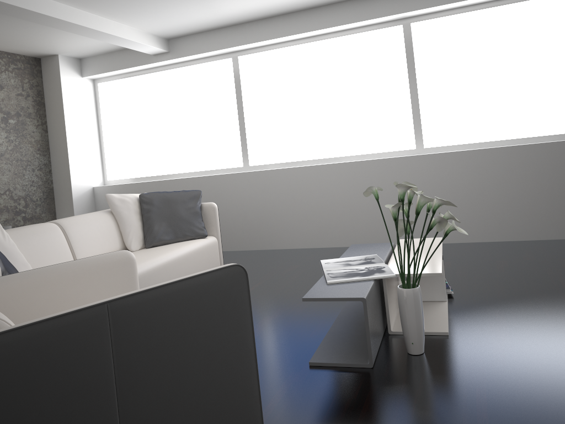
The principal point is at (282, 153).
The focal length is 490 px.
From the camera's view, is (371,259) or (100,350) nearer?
(100,350)

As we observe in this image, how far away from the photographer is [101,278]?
1.91m

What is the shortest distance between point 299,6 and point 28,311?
400cm

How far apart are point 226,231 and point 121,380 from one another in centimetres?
429

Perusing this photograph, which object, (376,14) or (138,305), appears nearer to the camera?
(138,305)

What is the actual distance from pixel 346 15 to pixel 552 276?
3.03m

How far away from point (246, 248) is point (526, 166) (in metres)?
2.95

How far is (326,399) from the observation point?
6.32ft

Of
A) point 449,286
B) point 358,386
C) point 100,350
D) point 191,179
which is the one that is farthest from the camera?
point 191,179

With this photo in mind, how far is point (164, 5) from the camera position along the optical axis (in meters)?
4.50

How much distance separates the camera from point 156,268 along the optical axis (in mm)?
3265

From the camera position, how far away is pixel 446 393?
188 cm

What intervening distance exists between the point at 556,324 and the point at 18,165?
5.37m

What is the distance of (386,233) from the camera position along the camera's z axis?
4.86 metres

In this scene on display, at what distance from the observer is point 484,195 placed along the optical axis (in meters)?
4.53

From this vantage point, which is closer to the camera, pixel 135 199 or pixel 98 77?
pixel 135 199

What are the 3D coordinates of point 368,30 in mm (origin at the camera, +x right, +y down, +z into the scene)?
(897, -1291, 5078)

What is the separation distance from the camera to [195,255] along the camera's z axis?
3.76 m

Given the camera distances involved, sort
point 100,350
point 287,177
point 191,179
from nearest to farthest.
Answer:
1. point 100,350
2. point 287,177
3. point 191,179

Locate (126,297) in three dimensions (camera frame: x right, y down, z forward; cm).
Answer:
(-40, 37, 125)

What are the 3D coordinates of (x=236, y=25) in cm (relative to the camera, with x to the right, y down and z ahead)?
(-50, -142, 538)

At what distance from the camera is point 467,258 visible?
4.00 metres

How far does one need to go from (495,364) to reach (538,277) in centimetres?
142
